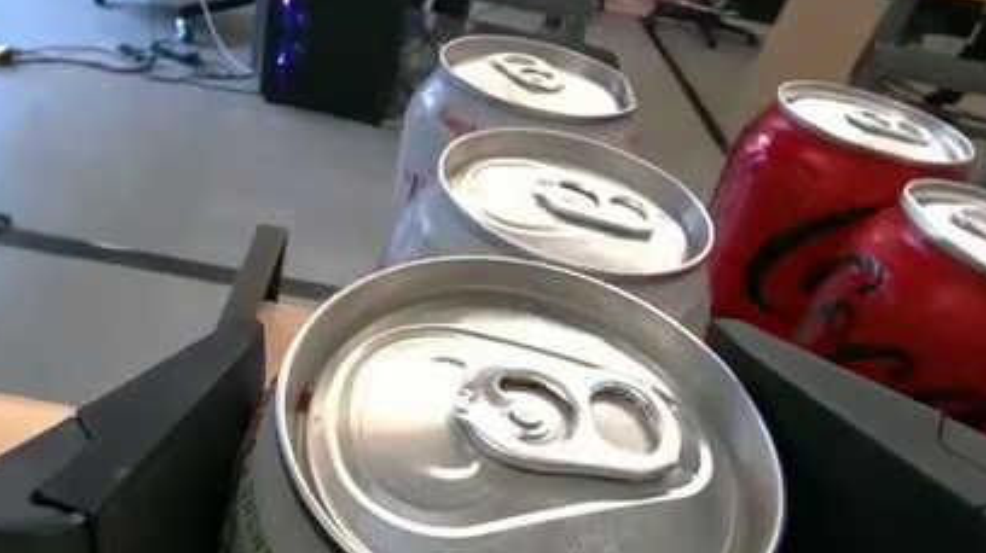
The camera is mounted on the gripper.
> Determine how far the end effector tips are from the can seen at (501, 440). In cm, please. Roughly is fine. Write numbers in words.
Three centimetres
